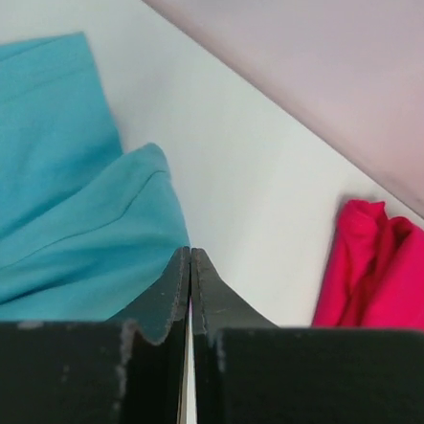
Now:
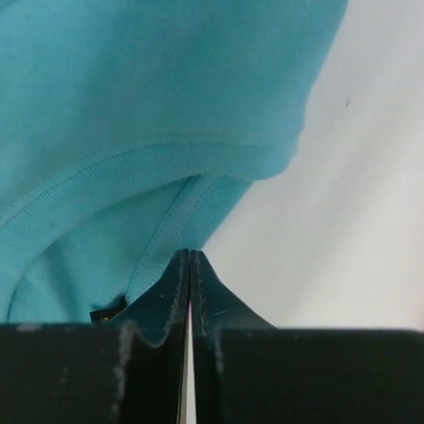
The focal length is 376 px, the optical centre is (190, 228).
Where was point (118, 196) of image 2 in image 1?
hidden
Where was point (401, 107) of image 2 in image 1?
[229, 282]
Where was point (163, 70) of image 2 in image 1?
[93, 287]
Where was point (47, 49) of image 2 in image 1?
[35, 286]
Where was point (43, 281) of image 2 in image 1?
hidden
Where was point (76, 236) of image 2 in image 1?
hidden
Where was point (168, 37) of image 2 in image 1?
[95, 273]
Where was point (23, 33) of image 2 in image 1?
[24, 282]
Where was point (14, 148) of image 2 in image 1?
hidden
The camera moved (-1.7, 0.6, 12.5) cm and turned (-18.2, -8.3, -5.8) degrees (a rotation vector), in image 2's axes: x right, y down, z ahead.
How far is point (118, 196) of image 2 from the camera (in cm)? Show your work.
Match in image 1: hidden, so can't triangulate
Depth by eye ≈ 13.3 cm
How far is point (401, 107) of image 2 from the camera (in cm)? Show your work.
Match in image 1: (229, 282)
Lens distortion: small
With the camera's turn undone = (229, 282) rotated by (18.2, 8.3, 5.8) degrees = (286, 168)
Shift in x = 286 - 401 = -115 px
Pixels from centre = 286 - 190 = 96 px
Depth = (focal length × move right - pixels from centre × move ahead) / shift = (376 × (-1.7) - 96 × 12.5) / (-115) = (-639.2 - 1200) / (-115) = -1839.2 / (-115) = 16.0 cm
